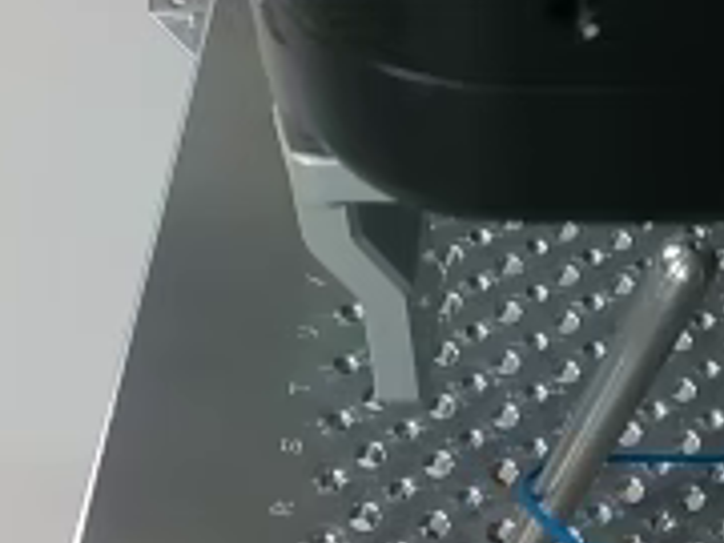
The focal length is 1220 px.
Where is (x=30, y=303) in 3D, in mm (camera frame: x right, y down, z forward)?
(-97, 10, 386)

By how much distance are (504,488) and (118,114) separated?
0.619 feet

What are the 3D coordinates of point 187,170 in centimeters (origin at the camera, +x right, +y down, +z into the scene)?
(-5.6, -3.3, 41.5)

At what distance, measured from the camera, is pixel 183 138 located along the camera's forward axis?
423mm

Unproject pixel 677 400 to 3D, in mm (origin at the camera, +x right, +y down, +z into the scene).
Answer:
(102, 42, 387)

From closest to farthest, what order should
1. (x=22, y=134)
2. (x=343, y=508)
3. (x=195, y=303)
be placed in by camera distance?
(x=343, y=508) → (x=195, y=303) → (x=22, y=134)

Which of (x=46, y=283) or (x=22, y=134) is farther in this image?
(x=22, y=134)

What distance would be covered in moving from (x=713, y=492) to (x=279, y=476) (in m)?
0.133

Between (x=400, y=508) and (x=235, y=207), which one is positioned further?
(x=235, y=207)

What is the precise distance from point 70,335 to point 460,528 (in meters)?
0.129

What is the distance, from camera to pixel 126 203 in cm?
41.5

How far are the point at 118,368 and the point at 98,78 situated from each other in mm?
126

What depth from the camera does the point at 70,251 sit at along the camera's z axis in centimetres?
40.0

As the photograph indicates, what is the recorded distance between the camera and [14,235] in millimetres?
401

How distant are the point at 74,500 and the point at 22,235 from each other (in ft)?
0.310

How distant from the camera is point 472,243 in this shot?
41.4 centimetres

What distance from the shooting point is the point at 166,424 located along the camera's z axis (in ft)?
1.174

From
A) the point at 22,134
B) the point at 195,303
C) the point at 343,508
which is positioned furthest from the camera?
the point at 22,134

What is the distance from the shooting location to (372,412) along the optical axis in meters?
0.368

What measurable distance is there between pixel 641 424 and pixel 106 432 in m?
0.160

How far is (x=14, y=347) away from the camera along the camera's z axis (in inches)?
14.78

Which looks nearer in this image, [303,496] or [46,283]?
[303,496]

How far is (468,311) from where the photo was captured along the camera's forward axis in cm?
39.7
